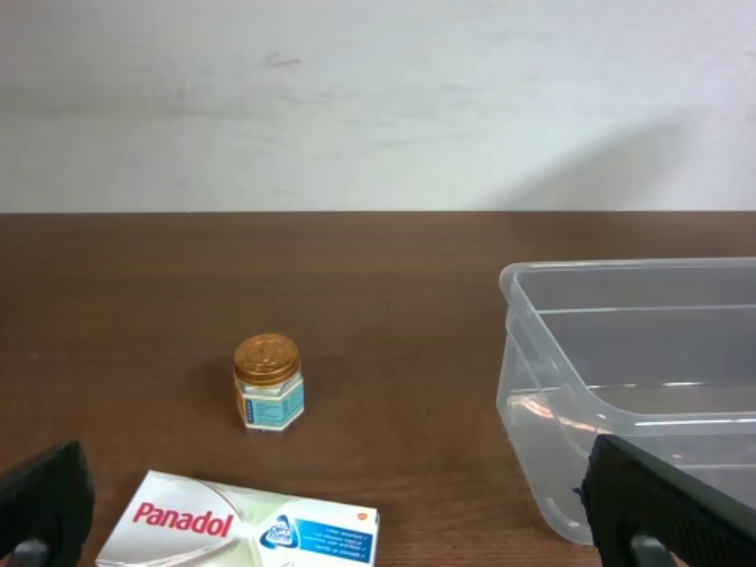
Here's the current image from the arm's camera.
Seen from the camera, the jar lies at a depth of 12.1 inches.
The TCP, moving up or down in the tool frame to center on the box at 196,522, needs to go 5.2 inches down.
To line the gripper up with the box at 196,522, it needs to move 2.7 inches to the left.
From the end effector fingertips to the container at 673,353 it is 13.5 inches.
